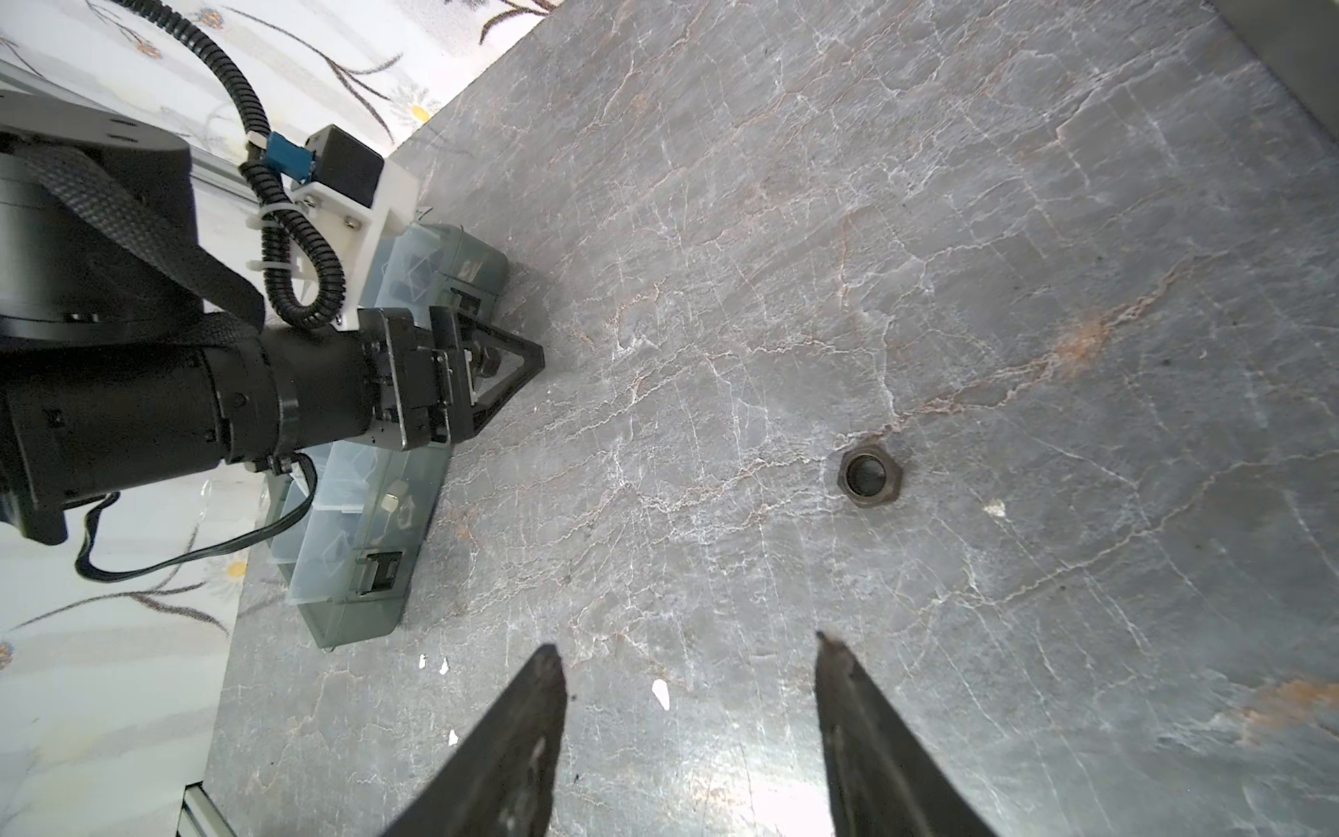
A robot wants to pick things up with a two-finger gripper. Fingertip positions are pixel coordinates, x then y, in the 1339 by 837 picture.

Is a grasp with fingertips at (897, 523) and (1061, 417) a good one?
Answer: No

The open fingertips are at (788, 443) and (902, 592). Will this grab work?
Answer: No

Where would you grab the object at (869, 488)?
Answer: [[857, 534], [887, 421]]

